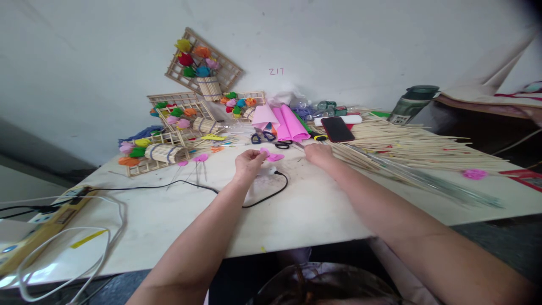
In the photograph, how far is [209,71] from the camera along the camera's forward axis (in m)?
0.523

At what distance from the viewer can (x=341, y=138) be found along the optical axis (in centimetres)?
47.3

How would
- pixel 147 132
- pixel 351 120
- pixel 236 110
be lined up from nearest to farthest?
pixel 351 120
pixel 236 110
pixel 147 132

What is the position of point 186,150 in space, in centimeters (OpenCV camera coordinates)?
(-29.8, -0.5, 49.3)

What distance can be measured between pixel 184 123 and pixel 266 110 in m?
0.329

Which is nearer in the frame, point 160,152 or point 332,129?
point 160,152

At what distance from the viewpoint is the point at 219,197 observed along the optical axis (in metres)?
0.245

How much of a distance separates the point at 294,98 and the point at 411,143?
49.0 cm

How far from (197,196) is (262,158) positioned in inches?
8.48

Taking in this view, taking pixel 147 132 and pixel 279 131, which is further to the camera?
pixel 147 132

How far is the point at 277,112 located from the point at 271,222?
1.791ft

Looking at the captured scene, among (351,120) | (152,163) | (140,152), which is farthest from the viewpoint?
(351,120)

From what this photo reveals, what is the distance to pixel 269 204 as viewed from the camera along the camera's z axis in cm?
30.1

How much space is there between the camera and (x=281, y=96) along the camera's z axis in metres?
0.581

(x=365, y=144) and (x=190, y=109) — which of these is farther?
(x=190, y=109)

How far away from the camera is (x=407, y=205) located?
0.689 feet

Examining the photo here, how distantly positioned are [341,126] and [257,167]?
40.7 cm

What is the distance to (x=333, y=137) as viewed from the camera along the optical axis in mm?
485

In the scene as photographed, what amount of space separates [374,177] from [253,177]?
12.23 inches

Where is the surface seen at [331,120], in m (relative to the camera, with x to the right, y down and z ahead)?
(0.261, -0.166, 0.532)

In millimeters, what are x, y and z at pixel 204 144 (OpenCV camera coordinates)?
(-250, -34, 537)

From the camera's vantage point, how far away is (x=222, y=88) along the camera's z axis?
23.33 inches

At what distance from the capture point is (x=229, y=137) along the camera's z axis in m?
0.563
